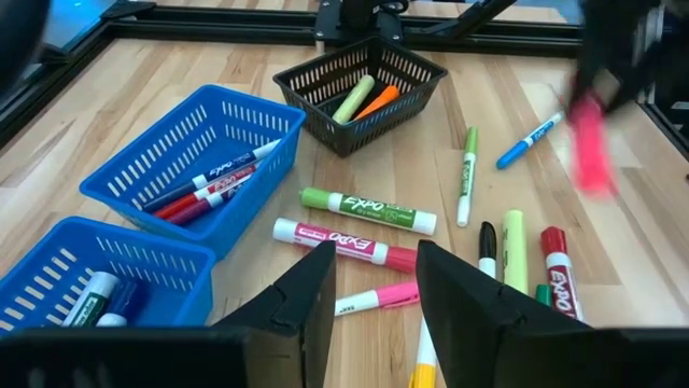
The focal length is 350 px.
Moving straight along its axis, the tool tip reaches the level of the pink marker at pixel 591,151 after 111 millimeters.
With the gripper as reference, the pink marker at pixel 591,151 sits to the right.
